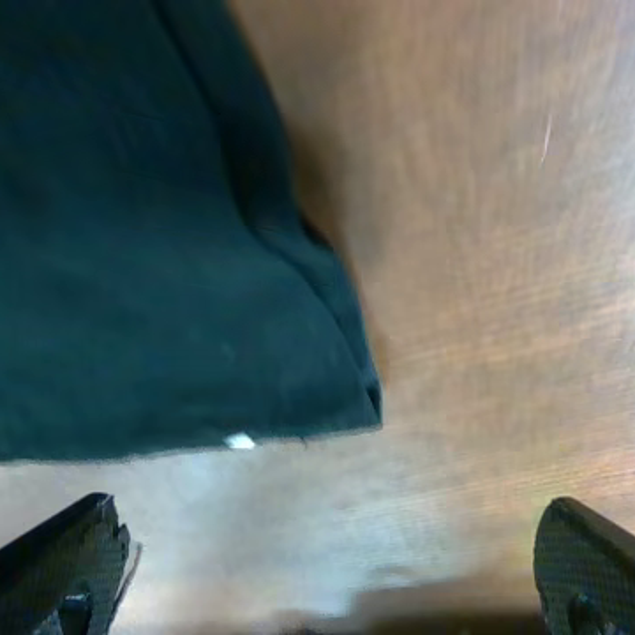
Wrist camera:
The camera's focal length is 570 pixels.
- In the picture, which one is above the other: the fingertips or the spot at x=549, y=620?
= the fingertips
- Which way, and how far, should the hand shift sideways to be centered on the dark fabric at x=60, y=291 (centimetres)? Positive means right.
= -7.4
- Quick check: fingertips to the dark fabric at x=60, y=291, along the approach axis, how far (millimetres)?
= 73
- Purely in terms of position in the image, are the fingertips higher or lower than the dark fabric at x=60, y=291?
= lower
